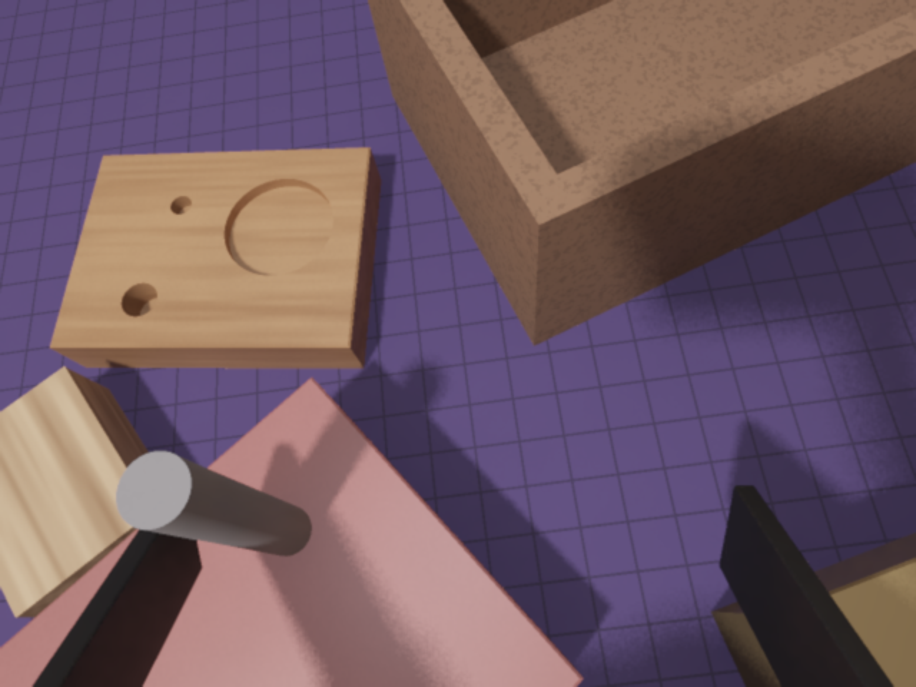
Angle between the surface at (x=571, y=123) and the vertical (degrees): 90
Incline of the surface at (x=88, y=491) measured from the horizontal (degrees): 0
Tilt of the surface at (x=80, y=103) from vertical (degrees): 90
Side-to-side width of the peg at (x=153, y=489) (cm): 0.9
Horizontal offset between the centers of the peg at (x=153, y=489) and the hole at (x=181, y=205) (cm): 9.2
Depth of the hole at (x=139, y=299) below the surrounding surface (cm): 0.8
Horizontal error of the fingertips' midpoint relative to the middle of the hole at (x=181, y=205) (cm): 11.3
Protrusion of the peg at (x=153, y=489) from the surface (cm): 4.9
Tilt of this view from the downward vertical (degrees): 22
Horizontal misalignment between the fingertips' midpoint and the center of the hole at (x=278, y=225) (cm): 9.1
